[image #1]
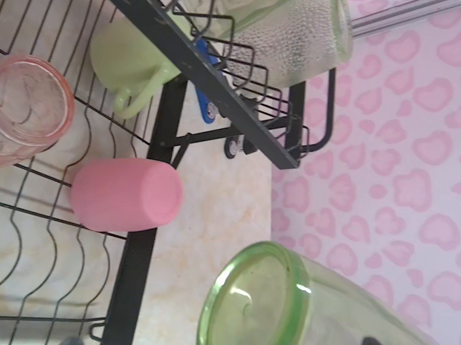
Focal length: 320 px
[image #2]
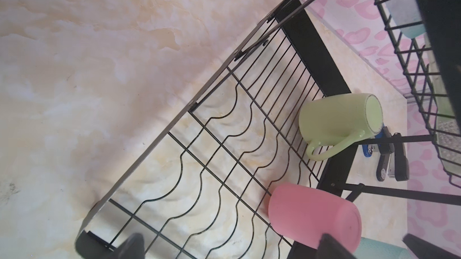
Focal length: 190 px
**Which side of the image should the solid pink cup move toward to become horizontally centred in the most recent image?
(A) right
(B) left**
B

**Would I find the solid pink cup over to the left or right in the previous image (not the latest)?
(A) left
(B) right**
A

